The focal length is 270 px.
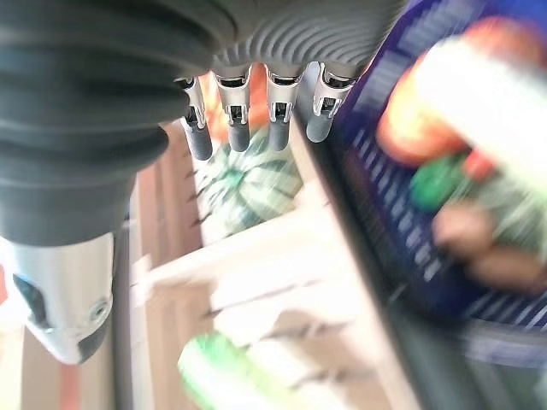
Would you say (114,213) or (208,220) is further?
(208,220)

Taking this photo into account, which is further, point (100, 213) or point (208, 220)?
point (208, 220)

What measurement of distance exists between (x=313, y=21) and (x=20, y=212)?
0.236ft

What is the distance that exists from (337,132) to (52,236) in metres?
0.50

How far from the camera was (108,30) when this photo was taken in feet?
0.15

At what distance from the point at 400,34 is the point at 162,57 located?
1.675 feet

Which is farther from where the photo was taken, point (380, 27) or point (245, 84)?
point (245, 84)

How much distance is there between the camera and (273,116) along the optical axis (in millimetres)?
161

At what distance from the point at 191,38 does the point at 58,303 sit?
0.07 m

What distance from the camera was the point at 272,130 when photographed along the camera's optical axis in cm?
17.7

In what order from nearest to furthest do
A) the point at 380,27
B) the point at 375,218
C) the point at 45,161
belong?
1. the point at 45,161
2. the point at 380,27
3. the point at 375,218

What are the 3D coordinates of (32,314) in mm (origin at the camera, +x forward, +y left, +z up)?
(61, 51, -22)

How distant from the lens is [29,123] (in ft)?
0.15

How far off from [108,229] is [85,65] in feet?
0.11

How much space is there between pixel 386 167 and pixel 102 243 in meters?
0.48

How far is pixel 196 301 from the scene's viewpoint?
52.7 centimetres

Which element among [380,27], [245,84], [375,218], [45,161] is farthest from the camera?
[375,218]

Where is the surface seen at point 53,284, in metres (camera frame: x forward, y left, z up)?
(0.059, 0.045, -0.014)

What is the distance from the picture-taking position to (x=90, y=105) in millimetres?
47

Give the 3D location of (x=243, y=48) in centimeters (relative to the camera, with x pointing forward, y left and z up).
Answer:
(6.9, 0.4, 4.3)

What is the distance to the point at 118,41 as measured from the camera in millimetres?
46

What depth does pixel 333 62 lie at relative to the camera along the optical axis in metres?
0.09

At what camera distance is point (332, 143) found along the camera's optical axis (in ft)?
1.55
